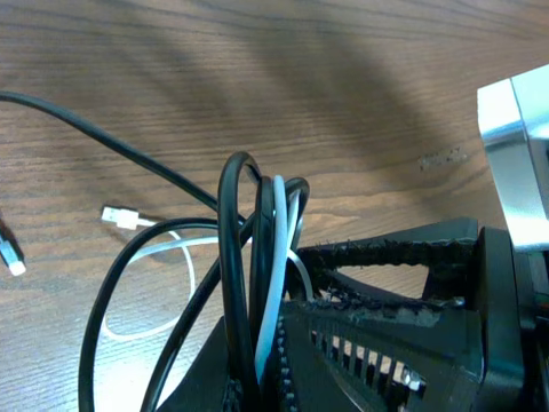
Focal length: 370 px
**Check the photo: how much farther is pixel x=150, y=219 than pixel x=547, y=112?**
20.8 centimetres

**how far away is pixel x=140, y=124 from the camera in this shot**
30.1 centimetres

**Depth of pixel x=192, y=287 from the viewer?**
30.8 centimetres

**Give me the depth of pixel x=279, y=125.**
35.8 centimetres

